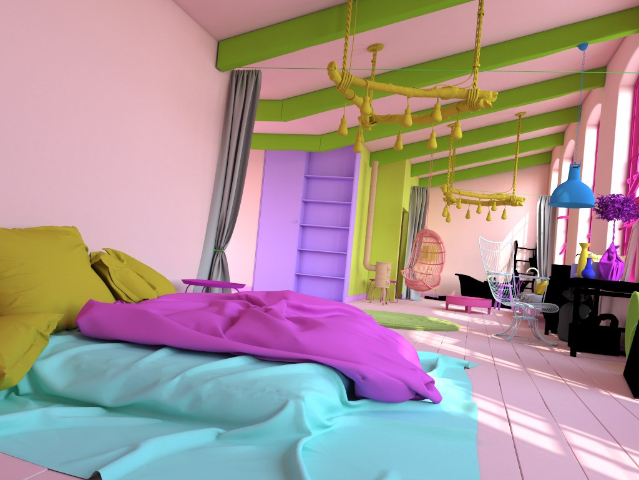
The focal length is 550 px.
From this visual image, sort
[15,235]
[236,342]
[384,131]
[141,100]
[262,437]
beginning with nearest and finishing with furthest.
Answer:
1. [262,437]
2. [236,342]
3. [15,235]
4. [141,100]
5. [384,131]

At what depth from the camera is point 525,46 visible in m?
6.91

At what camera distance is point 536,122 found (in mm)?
10672

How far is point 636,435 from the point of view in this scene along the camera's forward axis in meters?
2.86

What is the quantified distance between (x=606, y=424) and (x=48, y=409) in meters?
2.78

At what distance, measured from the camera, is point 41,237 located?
125 inches

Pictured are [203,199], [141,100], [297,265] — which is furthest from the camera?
[297,265]

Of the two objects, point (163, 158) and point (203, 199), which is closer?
point (163, 158)

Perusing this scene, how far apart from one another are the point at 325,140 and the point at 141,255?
549cm

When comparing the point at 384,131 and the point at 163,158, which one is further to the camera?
the point at 384,131

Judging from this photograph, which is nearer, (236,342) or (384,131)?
(236,342)

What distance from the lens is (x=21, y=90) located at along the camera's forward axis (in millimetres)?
3423

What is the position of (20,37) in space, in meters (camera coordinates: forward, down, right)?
(3.38, -1.27, -1.83)

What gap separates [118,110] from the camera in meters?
4.34

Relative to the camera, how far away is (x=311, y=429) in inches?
92.0

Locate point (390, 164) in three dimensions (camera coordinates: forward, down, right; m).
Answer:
(12.37, -1.84, 1.58)

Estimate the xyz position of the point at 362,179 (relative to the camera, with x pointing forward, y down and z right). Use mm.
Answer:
(10934, -1328, 845)

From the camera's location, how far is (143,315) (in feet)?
9.22

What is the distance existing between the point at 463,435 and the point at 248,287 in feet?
28.0

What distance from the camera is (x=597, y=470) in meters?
2.25

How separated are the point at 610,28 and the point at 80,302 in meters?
6.68

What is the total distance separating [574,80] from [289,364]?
7.86m

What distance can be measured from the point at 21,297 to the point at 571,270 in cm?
615
